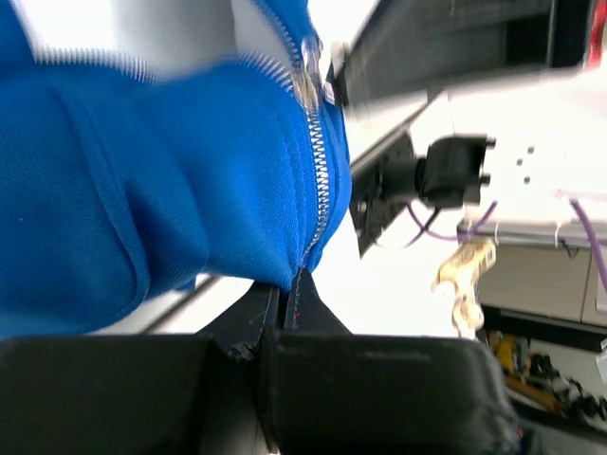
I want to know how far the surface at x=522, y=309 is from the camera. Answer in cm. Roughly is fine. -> About 342 centimeters
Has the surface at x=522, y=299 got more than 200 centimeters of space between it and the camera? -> Yes
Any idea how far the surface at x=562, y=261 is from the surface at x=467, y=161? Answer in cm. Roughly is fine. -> About 355 centimeters
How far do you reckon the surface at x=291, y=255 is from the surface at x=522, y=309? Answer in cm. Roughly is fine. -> About 393 centimeters
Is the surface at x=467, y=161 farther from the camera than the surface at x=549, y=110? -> No
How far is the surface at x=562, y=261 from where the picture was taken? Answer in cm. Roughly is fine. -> About 328 centimeters
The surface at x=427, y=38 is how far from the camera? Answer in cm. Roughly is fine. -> About 13 centimeters
